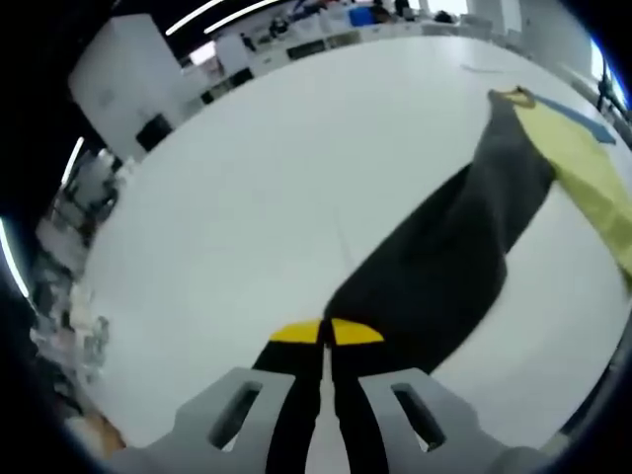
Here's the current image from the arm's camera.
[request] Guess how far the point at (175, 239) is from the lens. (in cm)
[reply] 25.0 cm
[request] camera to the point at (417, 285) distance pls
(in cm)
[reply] 12.4 cm
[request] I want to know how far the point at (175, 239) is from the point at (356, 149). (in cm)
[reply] 27.5 cm
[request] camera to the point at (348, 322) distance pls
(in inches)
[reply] 4.3 in
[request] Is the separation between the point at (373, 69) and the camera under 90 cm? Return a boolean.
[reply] True
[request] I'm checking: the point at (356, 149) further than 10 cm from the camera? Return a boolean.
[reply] True
